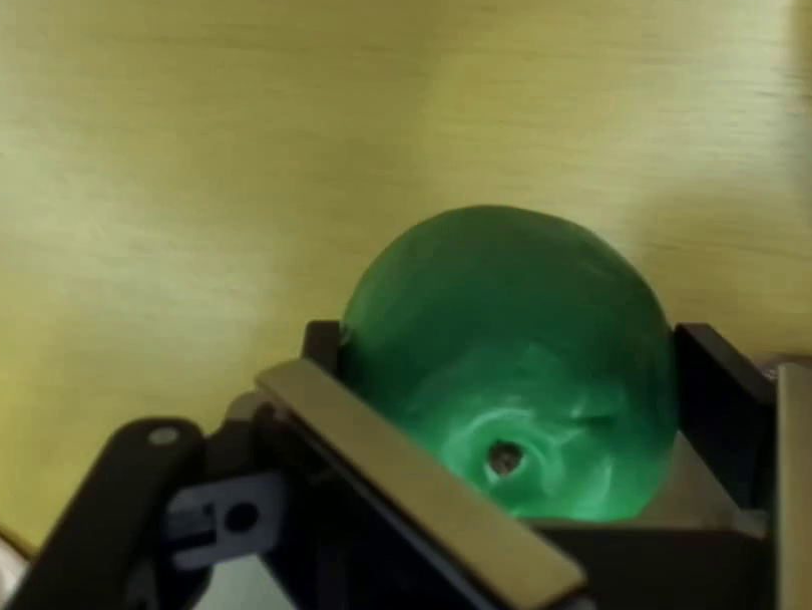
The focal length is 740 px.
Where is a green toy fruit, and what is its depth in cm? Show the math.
Location: (498, 310)
Edges: (389, 244), (667, 469)
Size in pixels = √((667 − 389)² + (469 − 244)²) = 358 px
Physical size ≈ 6.9 cm
Distance from the camera = focal length × physical size ÷ size in pixels = 740 × 6.9 ÷ 358 = 14.3 cm
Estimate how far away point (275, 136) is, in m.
0.287
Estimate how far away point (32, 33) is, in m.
0.275
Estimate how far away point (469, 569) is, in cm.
7.6
